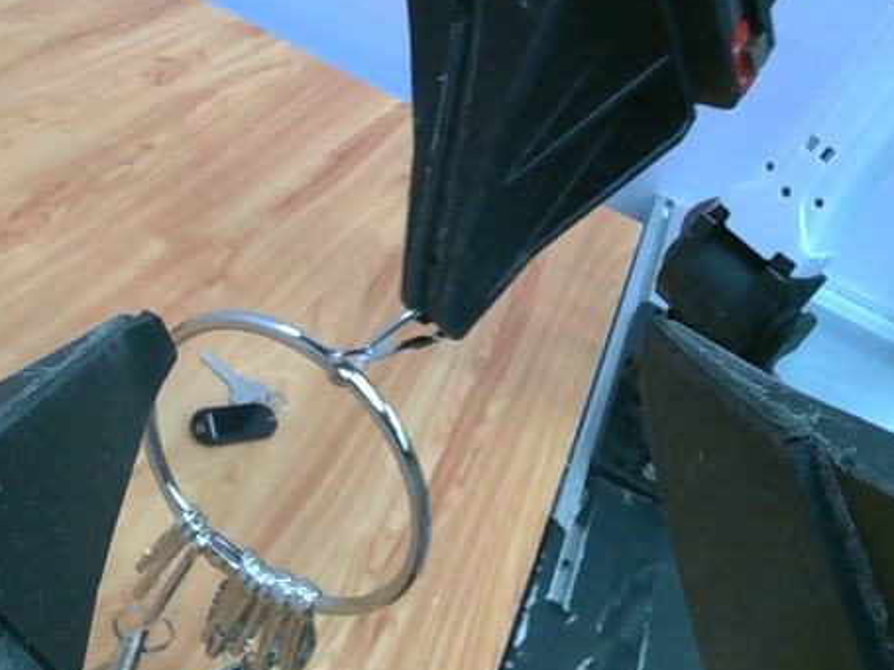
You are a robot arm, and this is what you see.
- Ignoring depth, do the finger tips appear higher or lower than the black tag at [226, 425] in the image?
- Higher
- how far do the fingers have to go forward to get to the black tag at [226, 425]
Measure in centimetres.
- 12.6 cm
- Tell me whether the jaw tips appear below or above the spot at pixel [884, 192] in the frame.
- Below
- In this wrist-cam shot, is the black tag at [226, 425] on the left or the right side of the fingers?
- Left
